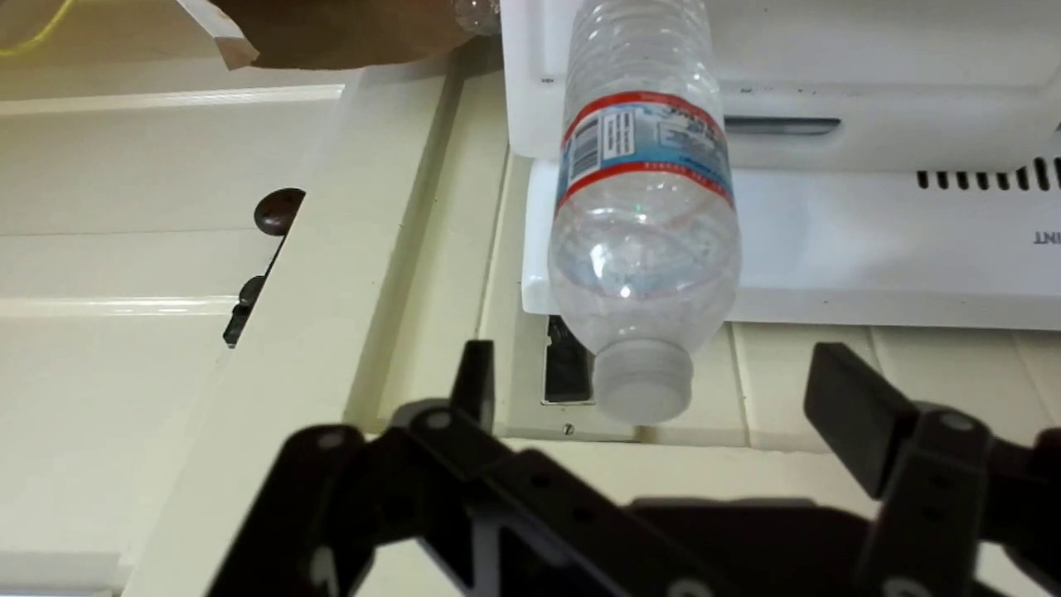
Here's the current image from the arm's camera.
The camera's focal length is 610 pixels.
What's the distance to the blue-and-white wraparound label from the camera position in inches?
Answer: 7.4 inches
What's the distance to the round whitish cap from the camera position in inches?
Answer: 6.7 inches
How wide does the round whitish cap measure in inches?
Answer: 1.1 inches
